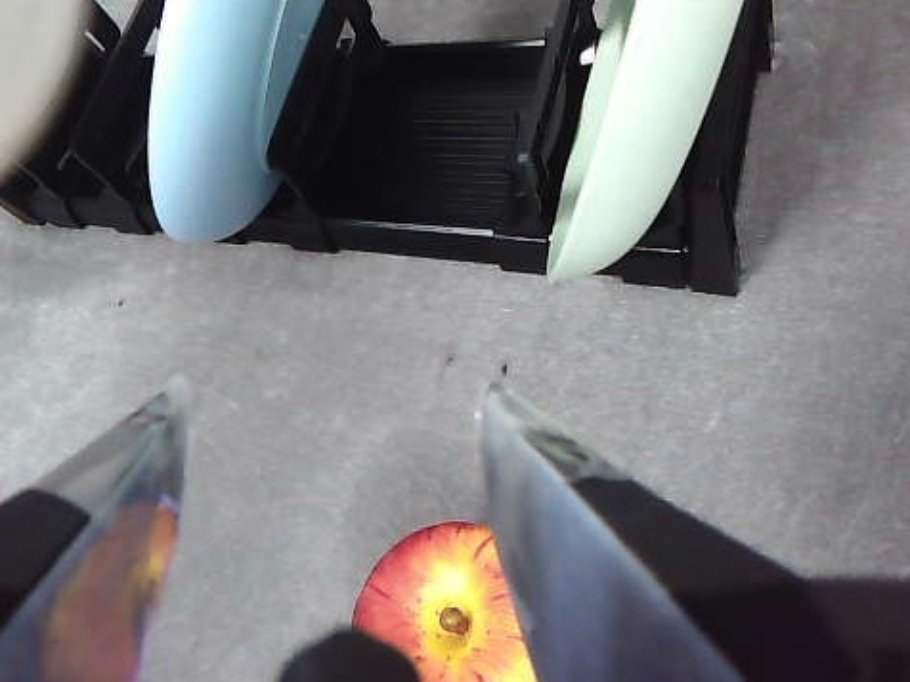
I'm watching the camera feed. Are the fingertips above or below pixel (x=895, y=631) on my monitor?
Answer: above
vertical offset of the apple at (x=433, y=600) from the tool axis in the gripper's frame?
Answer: down 126 millimeters
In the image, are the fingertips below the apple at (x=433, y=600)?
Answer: no
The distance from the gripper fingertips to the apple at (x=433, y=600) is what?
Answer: 159 millimeters
